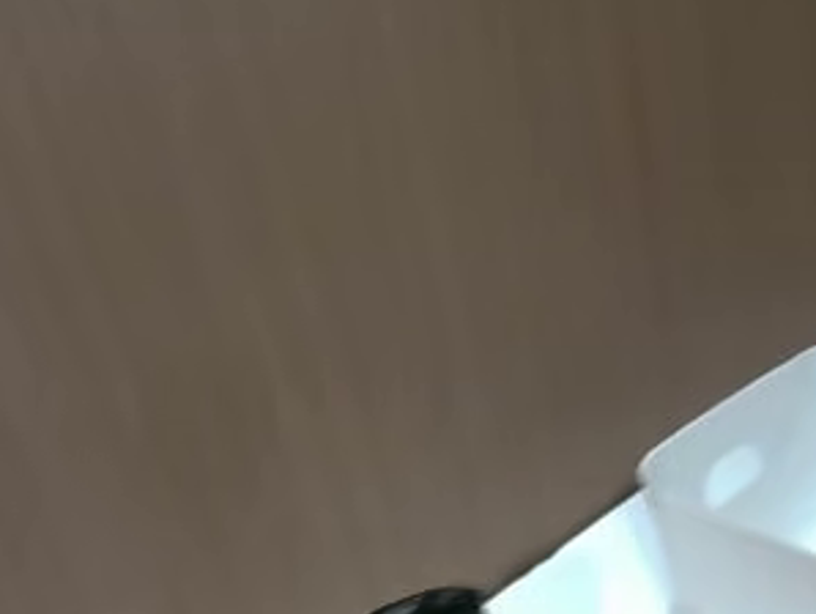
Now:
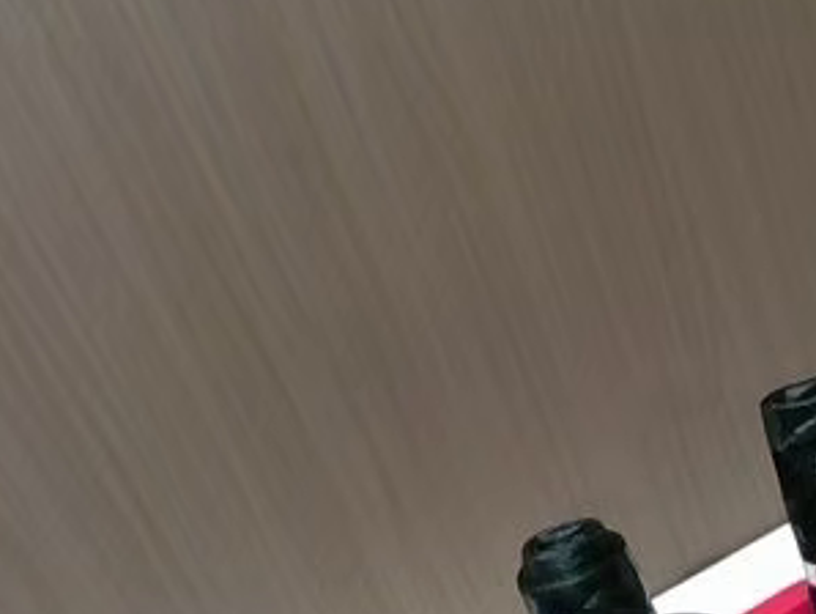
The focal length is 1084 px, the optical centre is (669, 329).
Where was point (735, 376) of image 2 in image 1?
[305, 540]
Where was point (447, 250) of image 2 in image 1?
out of view
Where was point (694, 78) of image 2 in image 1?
[260, 200]
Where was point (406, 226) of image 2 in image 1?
out of view
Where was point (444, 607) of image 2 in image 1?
out of view
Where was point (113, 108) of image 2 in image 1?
out of view
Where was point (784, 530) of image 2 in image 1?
out of view
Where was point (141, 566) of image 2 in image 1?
out of view
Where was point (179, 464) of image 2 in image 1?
out of view
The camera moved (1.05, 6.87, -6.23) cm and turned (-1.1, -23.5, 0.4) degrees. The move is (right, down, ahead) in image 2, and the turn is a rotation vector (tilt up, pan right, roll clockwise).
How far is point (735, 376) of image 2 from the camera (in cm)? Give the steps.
Match in image 1: (305, 540)
Lens distortion: small
Corrected for the turn = (305, 540) rotated by (1.1, 23.5, -0.4) degrees = (764, 509)
Parallax in y = 509 − 376 = 133 px
Pixels from centre = 509 − 329 = 180 px
Depth = (focal length × move down − pixels from centre × move ahead) / parallax = (1084 × 6.87 − 180 × (-6.23)) / 133 = (7447.08 − (-1121.4)) / 133 = 8568.48 / 133 = 64.4 cm
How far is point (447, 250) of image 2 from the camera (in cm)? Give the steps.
Match in image 1: out of view, so can't triangulate
Depth ≈ 54.8 cm
